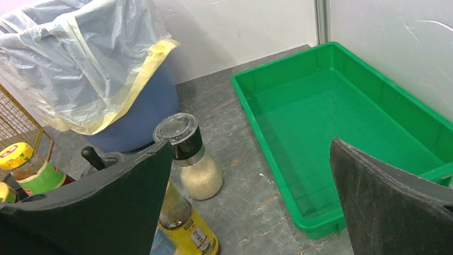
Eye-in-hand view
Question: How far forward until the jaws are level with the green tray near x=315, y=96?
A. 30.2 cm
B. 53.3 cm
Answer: A

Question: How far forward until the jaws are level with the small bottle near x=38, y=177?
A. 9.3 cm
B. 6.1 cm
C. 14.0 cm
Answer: B

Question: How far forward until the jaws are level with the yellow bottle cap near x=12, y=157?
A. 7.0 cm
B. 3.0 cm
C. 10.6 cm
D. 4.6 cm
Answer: A

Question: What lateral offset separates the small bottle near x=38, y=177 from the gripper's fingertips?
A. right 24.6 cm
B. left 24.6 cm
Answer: B

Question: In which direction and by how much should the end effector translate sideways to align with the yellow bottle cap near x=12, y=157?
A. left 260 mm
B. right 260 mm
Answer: A

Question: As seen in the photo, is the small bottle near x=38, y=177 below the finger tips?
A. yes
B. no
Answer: A

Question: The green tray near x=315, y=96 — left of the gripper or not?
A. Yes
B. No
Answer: B

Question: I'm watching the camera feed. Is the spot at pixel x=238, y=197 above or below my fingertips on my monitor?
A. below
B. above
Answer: A

